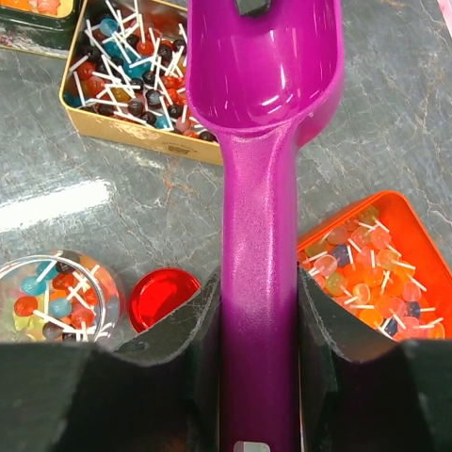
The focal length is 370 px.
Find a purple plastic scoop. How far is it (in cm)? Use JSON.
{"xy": [265, 74], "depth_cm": 15.4}
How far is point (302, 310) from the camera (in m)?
0.102
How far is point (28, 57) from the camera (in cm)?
31.9
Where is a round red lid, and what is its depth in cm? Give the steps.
Pixel: (165, 287)
Endpoints: (129, 314), (188, 272)
Apparent size = √((188 − 129)² + (314 − 272)²) = 72 px
Real size ≈ 5.8 cm
Depth = focal length × real size ÷ apparent size = 370 × 5.8 ÷ 72 = 29.8 cm
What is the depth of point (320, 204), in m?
0.384
